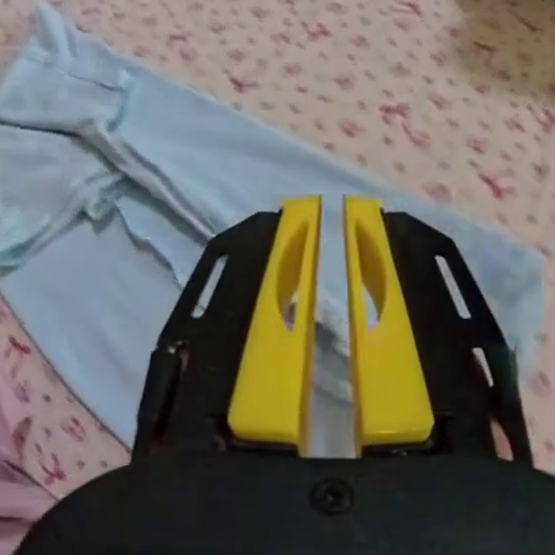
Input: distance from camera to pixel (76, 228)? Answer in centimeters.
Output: I'd say 29 centimeters.
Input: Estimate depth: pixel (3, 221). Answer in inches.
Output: Around 12 inches.
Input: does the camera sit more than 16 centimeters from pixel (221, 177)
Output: Yes
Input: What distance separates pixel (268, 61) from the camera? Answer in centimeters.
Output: 30 centimeters or so.
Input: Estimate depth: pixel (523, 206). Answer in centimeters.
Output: It's 25 centimeters away.
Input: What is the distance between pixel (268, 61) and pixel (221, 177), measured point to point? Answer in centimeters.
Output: Close to 12 centimeters.
